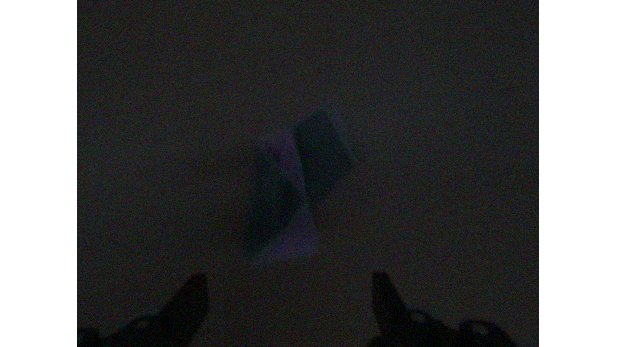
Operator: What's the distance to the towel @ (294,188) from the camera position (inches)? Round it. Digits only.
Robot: 15
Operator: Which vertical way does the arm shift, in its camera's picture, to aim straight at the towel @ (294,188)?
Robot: up
